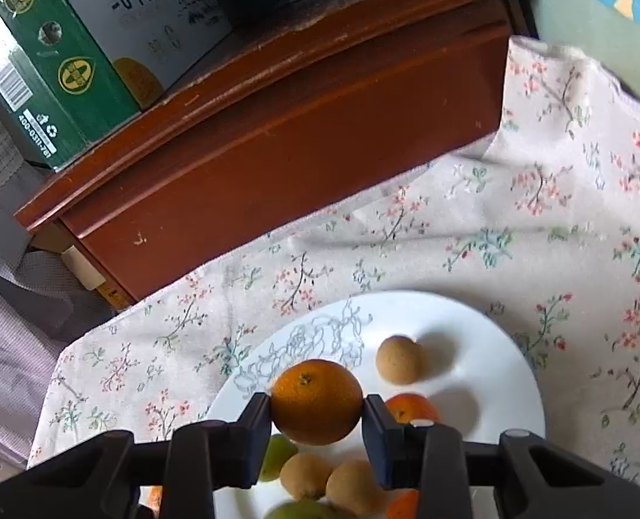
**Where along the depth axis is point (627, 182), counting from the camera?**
Around 8.9 inches.

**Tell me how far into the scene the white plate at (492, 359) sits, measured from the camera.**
About 8.4 inches.

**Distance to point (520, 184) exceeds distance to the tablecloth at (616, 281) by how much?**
Roughly 3.5 inches.

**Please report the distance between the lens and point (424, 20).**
The camera is 11.2 inches from point (424, 20).

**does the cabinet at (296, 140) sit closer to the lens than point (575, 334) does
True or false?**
false

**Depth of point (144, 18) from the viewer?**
Looks like 13.0 inches.

